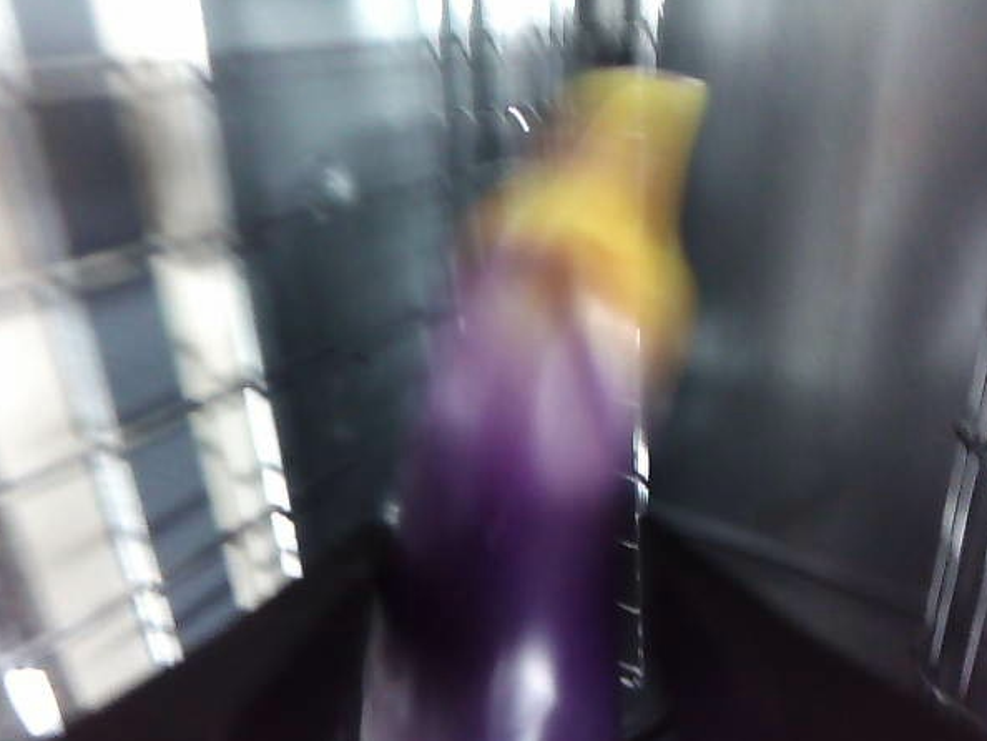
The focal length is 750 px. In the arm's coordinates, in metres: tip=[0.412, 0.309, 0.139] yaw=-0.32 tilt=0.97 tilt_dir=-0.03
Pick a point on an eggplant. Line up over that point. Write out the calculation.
Eggplant: at (510, 549)
Where the gripper would land: (144, 443)
Gap right in the picture: about -0.017 m, after correcting for the viewing angle (in raw pixels, the point is right of the landing spot)
Gap up in the picture: about 0.007 m, after correcting for the viewing angle (in raw pixels, the point is below the landing spot)
Picture right, in the arm's axes = (cos(yaw), sin(yaw)) = (cos(-0.32), sin(-0.32)) = (0.949, -0.315)
Picture up, in the arm's axes = (-sin(yaw), cos(yaw)) = (0.315, 0.949)
Move = gap right * picture right + gap up * picture up = -0.017 * (0.949, -0.315) + 0.007 * (0.315, 0.949) = (-0.014, 0.012) m
New position = tip + move = (0.412, 0.309) + (-0.014, 0.012) = (0.398, 0.321) m
Length of the move = sqrt((-0.014)^2 + 0.012^2) = 0.018 m
Lined up before the move (within 0.02 m)? 0.018 < 0.02, so yes
